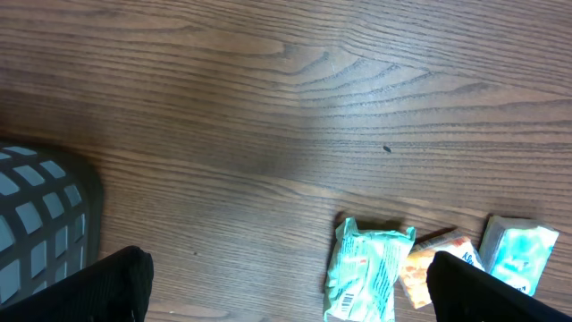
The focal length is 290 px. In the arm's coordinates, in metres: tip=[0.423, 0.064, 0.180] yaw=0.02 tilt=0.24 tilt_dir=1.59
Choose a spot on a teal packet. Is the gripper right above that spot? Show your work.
Teal packet: pixel (370, 250)
Where the gripper would land: (286, 156)
Offset right in the picture ≈ 0.078 m
Offset up in the picture ≈ -0.083 m
Picture right, in the arm's axes = (cos(yaw), sin(yaw)) = (cos(0.02), sin(0.02)) = (1.000, 0.020)
Picture up, in the arm's axes = (-sin(yaw), cos(yaw)) = (-0.020, 1.000)
Move = offset right × picture right + offset up × picture up = 0.078 × (1.000, 0.020) + (-0.083) × (-0.020, 1.000) = (0.080, -0.081) m
New position = tip + move = (0.423, 0.064) + (0.080, -0.081) = (0.503, -0.017) m
Length of the move = √(0.080² + (-0.081)²) = 0.114 m
Lined up (within 0.02 m)? 0.114 ≥ 0.02, so no
